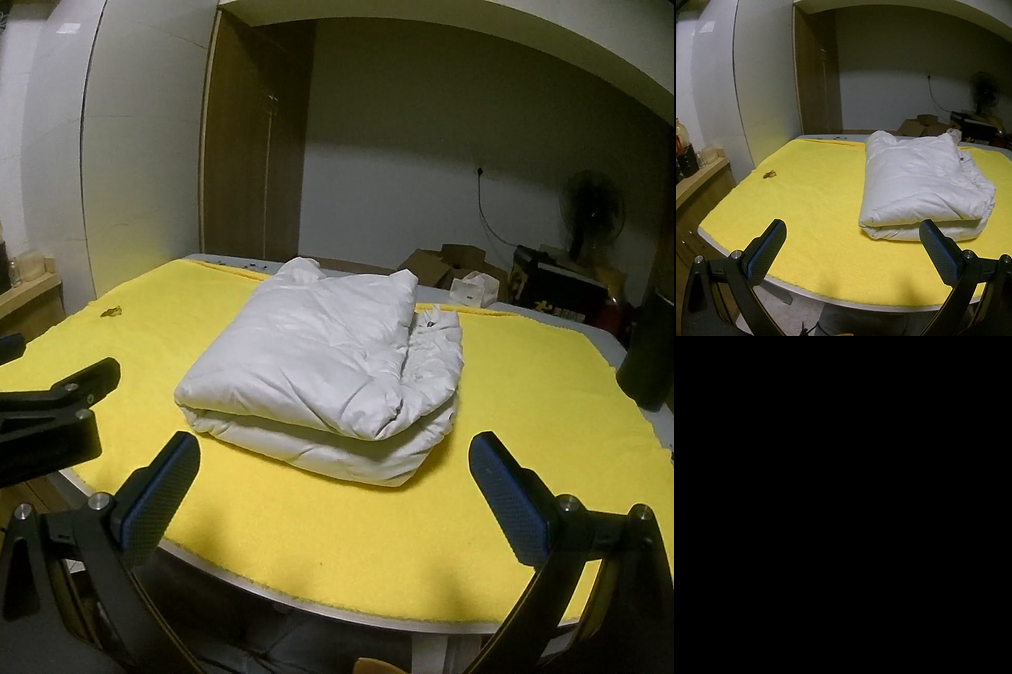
1. Give the depth of the small scrap located at x=770, y=175 relative to the camera. (Unit: cm)
Approx. 53.4 cm.
2. Distance of the point at x=844, y=253 from the lens? (Unit: cm)
Approx. 26.8 cm.
3. Which one is less deep in the scene, the point at x=892, y=277 or the point at x=910, y=78?
The point at x=892, y=277.
4. the depth at the point at x=918, y=46? (Unit: cm)
Approx. 135.8 cm.
5. What's the camera depth reading for the point at x=790, y=174? (Unit: cm)
Approx. 54.2 cm.
6. How far is the point at x=790, y=174 from the small scrap located at x=770, y=175? (Unit: cm)
Approx. 7.8 cm.
